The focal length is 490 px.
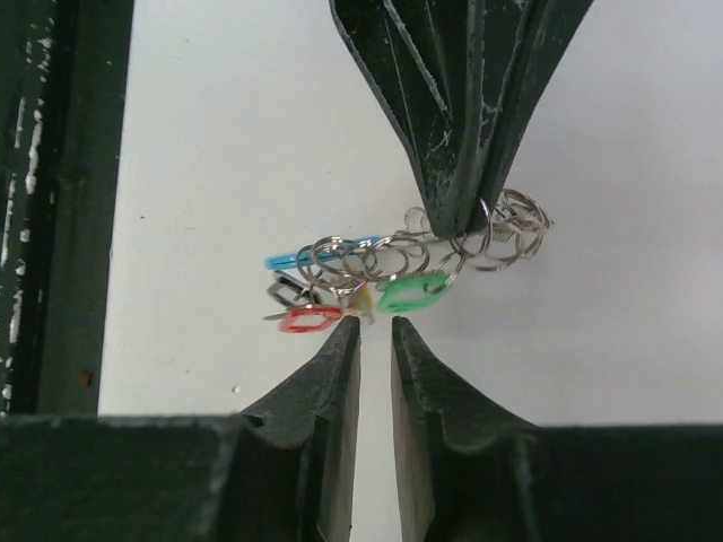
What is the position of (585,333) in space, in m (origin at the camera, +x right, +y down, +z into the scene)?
(0.160, 0.045, 0.340)

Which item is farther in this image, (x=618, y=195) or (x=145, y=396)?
(x=618, y=195)

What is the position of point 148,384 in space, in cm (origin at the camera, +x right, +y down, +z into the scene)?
(-11.6, 6.2, 26.9)

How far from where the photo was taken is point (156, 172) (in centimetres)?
28.8

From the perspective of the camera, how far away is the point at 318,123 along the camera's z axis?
31.6 cm

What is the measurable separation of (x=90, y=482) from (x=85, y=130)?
1.016 ft

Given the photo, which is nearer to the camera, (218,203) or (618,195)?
(218,203)

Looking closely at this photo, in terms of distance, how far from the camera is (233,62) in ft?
1.01

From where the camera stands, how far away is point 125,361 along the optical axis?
0.881 feet

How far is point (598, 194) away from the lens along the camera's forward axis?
14.24 inches

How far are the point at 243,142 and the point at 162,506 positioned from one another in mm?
294

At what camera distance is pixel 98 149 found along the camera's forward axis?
288 mm

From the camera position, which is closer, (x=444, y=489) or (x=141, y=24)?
(x=444, y=489)

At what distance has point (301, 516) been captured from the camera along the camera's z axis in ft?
0.19

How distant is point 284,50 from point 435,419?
0.993 feet

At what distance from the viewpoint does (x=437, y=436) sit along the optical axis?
64 mm

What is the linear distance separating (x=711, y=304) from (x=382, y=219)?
0.28m

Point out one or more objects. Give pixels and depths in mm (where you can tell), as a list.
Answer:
- table (688,395): 353 mm
- keyring (394,254)
- keys (349,303)
- red tag (310,320)
- green tag (411,291)
